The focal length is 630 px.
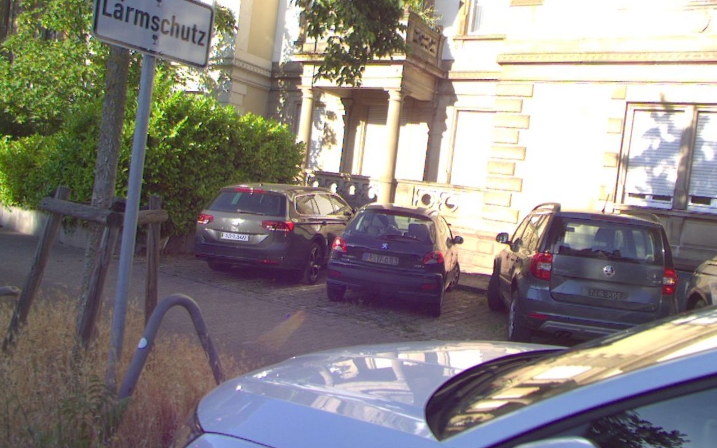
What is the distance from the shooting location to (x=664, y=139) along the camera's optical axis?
37.1 ft

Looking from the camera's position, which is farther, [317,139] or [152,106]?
[317,139]

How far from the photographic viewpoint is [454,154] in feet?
50.5

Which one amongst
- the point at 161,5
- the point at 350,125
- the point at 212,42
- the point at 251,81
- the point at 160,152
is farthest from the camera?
the point at 251,81

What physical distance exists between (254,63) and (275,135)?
6.20m

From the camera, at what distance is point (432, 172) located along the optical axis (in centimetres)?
1558

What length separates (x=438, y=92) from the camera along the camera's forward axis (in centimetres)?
1552

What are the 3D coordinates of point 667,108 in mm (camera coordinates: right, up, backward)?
(5743, 2077, -11213)

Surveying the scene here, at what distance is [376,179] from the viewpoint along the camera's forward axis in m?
14.7

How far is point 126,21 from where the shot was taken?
2963mm

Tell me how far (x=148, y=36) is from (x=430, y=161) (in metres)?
12.9

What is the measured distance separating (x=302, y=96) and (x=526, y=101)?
7560 millimetres

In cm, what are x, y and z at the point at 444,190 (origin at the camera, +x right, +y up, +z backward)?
(194, 72, -1381)

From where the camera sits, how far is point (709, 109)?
1083cm

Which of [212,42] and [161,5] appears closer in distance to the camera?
[161,5]

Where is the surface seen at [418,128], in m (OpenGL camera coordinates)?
(1.55, 2.35, -15.86)

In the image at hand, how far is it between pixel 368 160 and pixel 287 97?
345 cm

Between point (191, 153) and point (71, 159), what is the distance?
190 cm

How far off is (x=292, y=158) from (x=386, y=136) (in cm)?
233

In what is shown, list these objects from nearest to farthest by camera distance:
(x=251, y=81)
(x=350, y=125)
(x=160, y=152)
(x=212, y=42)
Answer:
1. (x=212, y=42)
2. (x=160, y=152)
3. (x=350, y=125)
4. (x=251, y=81)

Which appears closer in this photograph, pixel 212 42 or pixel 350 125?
pixel 212 42

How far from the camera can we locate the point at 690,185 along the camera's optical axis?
1101cm

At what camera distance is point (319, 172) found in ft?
51.3
